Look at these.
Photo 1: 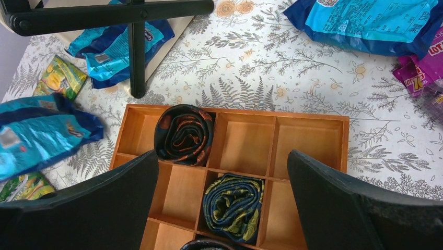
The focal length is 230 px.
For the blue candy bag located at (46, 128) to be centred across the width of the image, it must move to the right.
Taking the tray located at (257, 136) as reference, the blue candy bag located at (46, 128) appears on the left side in the photo.
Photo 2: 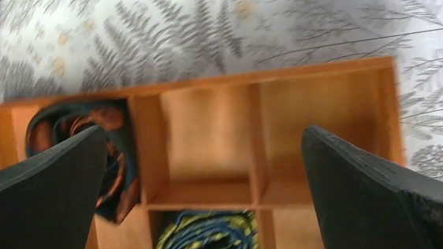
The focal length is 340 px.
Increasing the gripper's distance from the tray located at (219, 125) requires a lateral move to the left.
